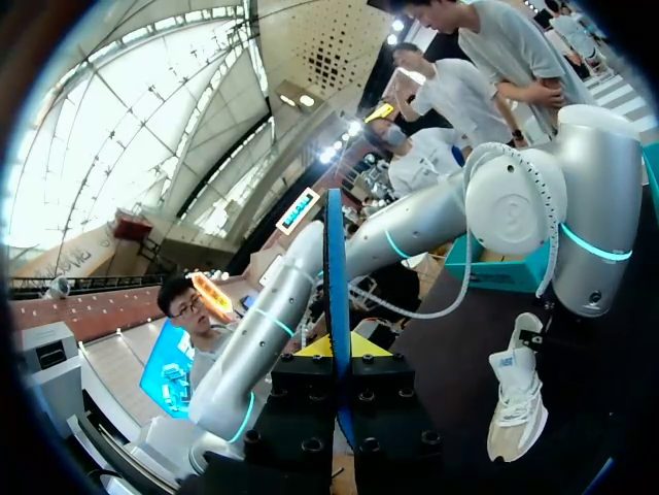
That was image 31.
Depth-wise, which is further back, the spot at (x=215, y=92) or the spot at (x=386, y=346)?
spot at (x=215, y=92)
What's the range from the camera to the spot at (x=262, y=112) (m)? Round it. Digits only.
5.2
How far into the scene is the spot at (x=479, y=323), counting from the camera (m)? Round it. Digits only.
0.6
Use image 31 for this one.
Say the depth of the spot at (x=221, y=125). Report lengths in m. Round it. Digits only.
4.3
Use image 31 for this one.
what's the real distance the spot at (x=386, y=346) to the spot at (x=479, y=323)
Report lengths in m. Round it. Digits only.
1.0
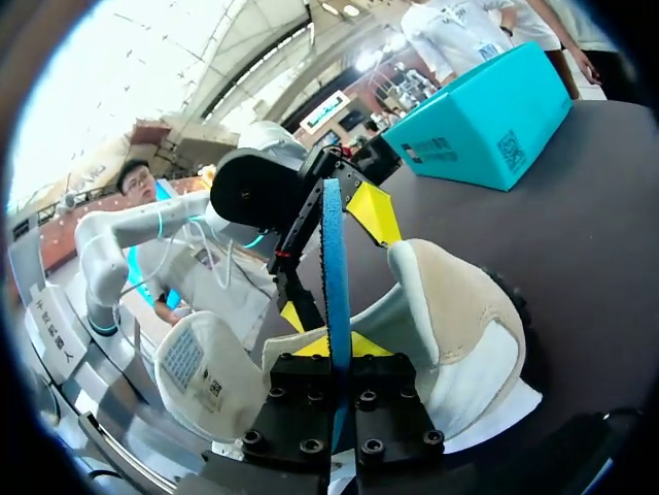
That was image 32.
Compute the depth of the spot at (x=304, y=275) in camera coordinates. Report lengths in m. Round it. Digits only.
0.7
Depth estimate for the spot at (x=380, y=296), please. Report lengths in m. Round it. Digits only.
0.3
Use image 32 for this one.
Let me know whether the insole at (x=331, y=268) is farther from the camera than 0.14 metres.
No.
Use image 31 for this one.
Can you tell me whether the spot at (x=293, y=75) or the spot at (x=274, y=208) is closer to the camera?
spot at (x=293, y=75)
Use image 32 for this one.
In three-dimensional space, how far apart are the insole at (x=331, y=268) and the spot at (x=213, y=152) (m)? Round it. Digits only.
7.4
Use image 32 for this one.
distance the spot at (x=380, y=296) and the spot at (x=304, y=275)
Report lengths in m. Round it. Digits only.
0.4
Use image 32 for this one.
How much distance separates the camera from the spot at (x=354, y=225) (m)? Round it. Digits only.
0.6
